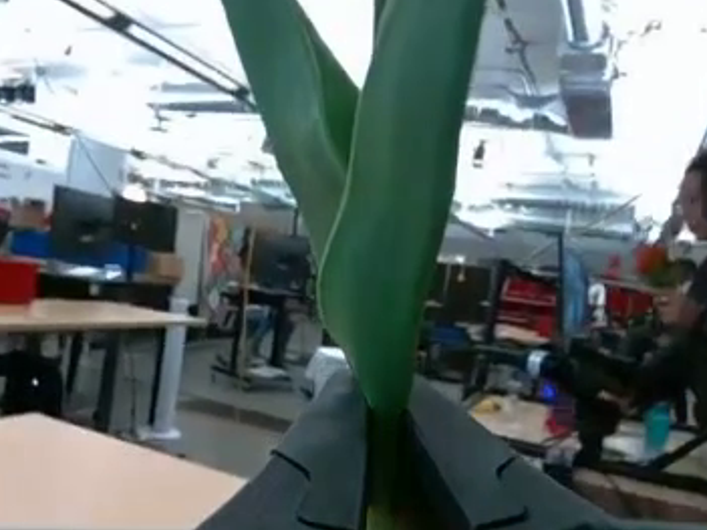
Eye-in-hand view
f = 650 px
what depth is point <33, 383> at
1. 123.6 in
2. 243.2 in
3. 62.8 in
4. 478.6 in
1
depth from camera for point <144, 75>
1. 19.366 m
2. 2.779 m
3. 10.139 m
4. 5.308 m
4
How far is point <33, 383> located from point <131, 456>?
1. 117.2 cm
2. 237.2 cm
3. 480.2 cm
2
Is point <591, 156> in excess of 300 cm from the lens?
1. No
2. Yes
2
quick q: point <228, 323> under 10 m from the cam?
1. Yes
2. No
1
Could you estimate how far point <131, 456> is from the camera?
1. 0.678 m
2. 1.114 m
2
